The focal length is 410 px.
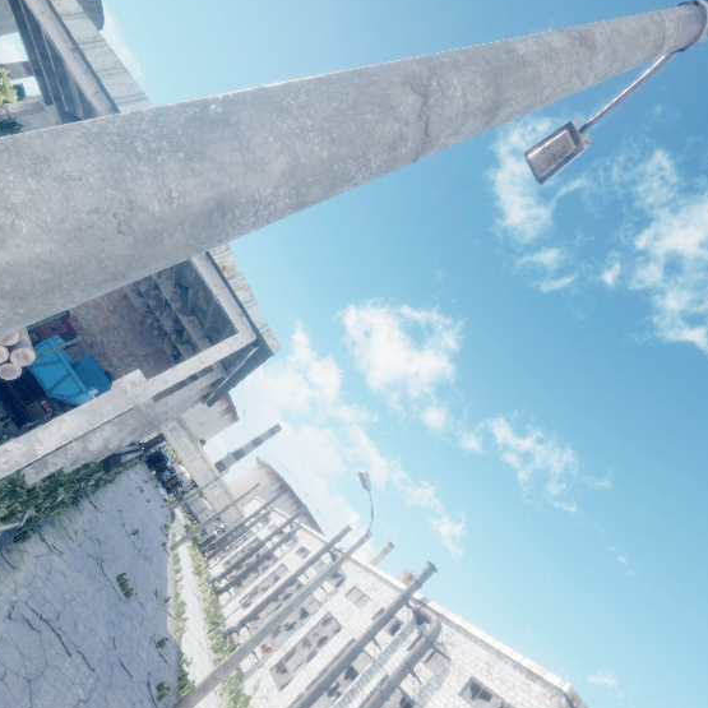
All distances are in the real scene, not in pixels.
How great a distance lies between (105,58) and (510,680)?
2664 cm

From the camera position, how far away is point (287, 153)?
1190mm

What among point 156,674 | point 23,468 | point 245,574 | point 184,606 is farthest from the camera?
point 245,574

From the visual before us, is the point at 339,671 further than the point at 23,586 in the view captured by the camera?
Yes

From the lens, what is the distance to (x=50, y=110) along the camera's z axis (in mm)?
17801

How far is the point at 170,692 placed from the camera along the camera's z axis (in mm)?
14624

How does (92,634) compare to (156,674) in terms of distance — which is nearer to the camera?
(92,634)

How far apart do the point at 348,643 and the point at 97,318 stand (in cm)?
2736

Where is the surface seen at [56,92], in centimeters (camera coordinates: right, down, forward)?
(-1114, -980, 1619)

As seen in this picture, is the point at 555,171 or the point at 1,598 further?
the point at 1,598

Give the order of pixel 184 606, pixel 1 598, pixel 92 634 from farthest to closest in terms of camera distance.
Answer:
pixel 184 606 > pixel 92 634 > pixel 1 598

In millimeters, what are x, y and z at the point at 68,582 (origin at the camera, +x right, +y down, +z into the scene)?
(-8875, 7130, 12825)

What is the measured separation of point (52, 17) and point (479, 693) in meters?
35.8

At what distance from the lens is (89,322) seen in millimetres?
28954

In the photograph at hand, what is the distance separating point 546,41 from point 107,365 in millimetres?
32416

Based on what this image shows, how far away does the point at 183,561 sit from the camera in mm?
37354

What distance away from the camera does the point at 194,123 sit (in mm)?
1073

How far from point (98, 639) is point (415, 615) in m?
16.8

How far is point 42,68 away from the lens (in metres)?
15.1

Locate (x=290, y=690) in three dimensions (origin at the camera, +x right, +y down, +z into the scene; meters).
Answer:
(-3.82, 20.35, 24.07)

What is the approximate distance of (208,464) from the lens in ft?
213

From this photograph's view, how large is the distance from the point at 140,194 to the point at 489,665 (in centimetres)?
2378

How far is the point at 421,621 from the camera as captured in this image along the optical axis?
23.0 meters
